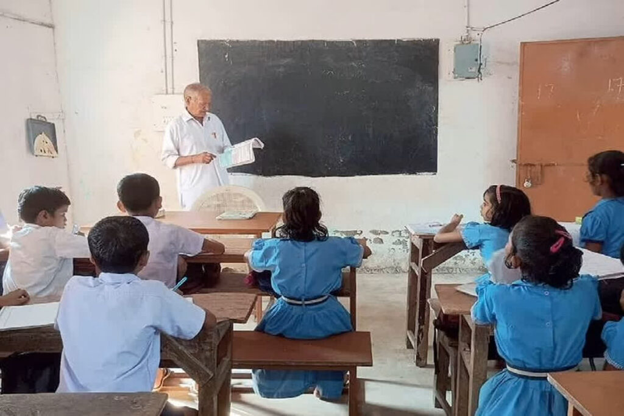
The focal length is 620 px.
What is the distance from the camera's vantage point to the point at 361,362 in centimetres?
221

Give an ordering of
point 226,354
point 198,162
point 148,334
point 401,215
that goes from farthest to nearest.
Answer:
point 401,215
point 198,162
point 226,354
point 148,334

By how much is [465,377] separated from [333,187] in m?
3.07

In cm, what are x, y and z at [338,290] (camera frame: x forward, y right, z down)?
(284, 12, 38)

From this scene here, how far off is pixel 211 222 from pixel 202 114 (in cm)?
141

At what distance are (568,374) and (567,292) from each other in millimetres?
393

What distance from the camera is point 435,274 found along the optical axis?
207 inches

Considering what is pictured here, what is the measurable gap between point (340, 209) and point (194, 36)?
184 centimetres

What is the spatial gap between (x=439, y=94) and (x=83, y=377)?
13.1ft

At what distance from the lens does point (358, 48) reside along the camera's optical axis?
498 cm

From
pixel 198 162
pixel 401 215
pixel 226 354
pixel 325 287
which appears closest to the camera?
pixel 226 354

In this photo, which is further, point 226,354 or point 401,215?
point 401,215

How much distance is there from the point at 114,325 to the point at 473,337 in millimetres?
1131

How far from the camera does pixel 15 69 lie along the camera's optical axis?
14.6ft

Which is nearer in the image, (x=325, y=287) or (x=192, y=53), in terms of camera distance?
(x=325, y=287)

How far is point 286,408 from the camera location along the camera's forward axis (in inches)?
110

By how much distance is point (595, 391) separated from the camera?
4.58 feet

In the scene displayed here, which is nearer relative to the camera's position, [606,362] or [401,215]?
[606,362]

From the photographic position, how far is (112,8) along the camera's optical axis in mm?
5035

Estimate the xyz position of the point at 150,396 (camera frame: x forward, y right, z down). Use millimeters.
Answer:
(1393, -360, 422)

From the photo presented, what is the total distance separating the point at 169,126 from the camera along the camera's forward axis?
4.55 m

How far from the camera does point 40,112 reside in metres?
4.83

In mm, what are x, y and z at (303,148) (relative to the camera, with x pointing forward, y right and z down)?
(5121, -68, -486)
